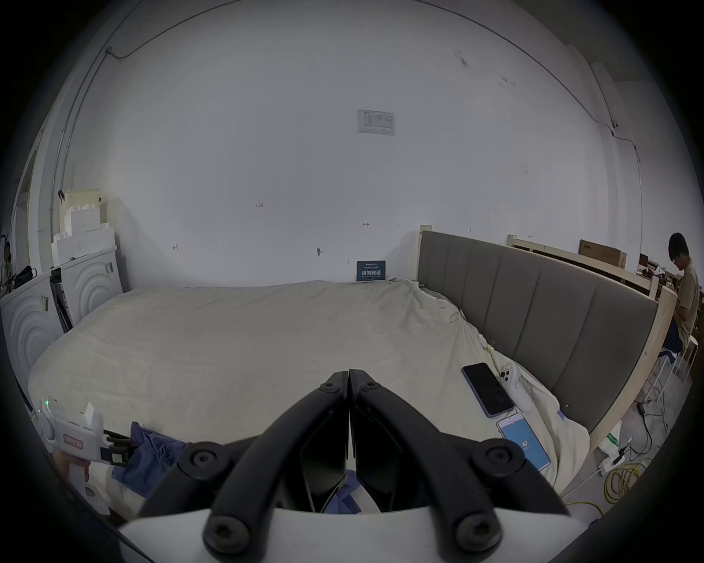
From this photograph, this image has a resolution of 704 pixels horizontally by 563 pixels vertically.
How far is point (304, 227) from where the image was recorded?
1.14 metres

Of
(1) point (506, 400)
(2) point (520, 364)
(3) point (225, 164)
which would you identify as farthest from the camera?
(3) point (225, 164)

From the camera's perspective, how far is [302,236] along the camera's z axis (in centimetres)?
115.3

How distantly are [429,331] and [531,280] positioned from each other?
359 millimetres

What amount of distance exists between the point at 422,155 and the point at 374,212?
48.8cm

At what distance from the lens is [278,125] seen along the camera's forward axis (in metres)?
0.93

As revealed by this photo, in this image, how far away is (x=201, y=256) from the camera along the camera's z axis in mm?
1091

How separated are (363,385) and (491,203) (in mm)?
1631

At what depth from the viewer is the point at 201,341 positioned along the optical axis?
55.3 centimetres

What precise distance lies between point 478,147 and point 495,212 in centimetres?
49.4

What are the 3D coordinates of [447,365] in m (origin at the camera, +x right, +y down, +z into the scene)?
(0.251, 0.221, 0.485)

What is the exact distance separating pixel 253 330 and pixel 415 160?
48.69 inches

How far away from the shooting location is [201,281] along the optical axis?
3.713 ft

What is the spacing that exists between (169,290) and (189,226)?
428mm

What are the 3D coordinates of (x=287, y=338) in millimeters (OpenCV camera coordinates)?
(-206, 178, 621)

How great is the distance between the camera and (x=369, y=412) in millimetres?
72

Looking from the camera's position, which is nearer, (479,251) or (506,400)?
(506,400)

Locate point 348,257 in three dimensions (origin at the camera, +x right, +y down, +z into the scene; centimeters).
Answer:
(-2.3, -14.3, 122.4)

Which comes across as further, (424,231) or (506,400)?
(424,231)

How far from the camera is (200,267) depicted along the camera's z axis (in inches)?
43.63

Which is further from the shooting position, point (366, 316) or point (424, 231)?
point (424, 231)

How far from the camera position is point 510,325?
0.47m

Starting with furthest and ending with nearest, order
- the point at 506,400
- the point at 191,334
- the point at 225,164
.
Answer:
the point at 225,164
the point at 191,334
the point at 506,400
